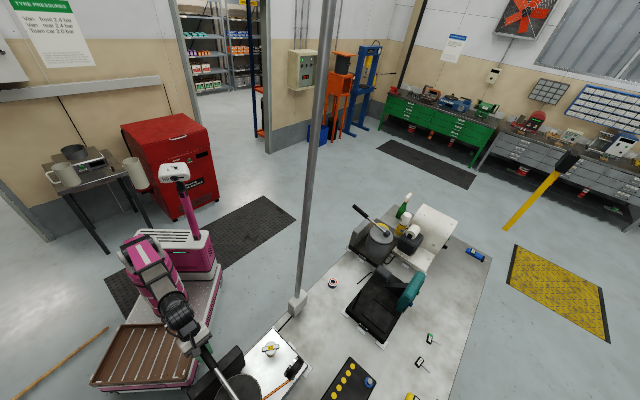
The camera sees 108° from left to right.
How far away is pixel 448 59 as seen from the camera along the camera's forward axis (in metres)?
4.55

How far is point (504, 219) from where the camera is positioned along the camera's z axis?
3.47 metres

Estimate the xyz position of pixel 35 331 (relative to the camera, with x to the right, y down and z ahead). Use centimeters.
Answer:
(-212.5, 98.2, 175.6)

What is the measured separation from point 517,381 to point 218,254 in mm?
2835

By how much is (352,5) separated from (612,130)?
450.4 cm

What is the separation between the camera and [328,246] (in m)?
2.70

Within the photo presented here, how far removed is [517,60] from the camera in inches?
155.59

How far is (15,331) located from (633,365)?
5071mm

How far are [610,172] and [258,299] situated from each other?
5.07m

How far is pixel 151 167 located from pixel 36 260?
4.444ft

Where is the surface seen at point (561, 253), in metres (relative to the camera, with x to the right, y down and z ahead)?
(3.149, 0.698, 3.064)

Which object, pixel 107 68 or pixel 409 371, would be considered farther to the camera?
pixel 107 68

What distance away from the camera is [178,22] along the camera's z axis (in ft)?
7.36

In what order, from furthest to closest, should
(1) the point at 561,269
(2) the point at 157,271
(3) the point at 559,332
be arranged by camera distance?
(1) the point at 561,269 > (3) the point at 559,332 > (2) the point at 157,271

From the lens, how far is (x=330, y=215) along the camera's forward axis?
3095 mm

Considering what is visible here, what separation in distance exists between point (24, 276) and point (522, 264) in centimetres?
508.3

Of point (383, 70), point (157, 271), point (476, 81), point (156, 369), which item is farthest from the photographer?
point (383, 70)

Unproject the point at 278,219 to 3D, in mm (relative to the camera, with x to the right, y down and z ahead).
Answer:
(-516, 243, 2923)

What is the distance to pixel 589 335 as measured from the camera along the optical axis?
2249 mm

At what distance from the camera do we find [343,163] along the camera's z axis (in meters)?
4.15

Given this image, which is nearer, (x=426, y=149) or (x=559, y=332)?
(x=559, y=332)

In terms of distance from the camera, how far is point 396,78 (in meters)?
5.12
